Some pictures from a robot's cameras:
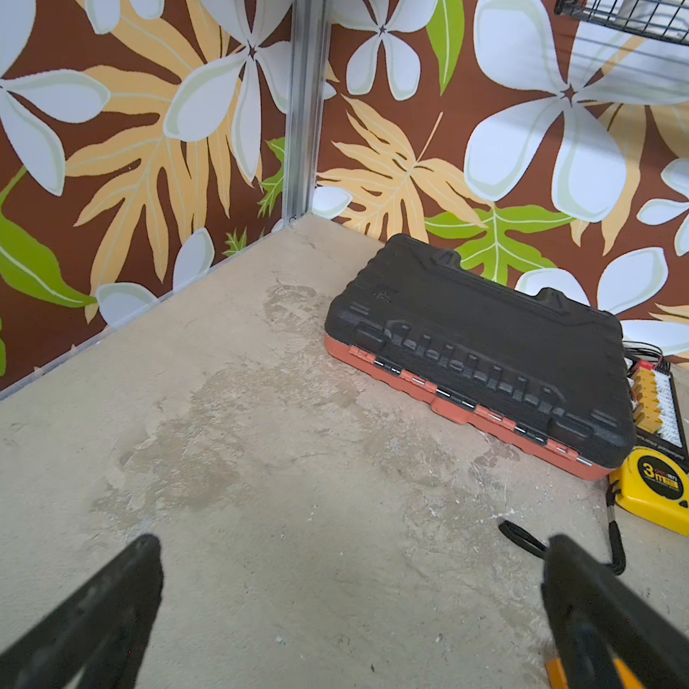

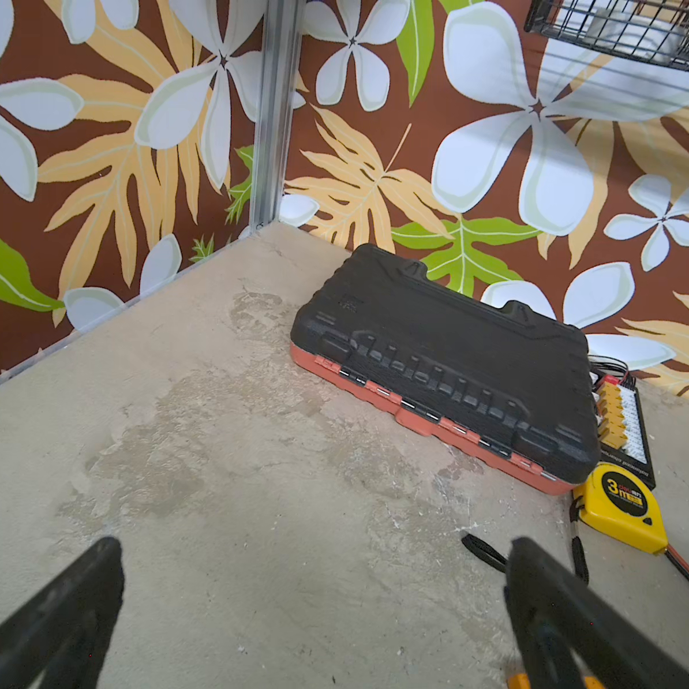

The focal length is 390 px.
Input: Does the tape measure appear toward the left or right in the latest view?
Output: right
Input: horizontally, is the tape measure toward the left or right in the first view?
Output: right
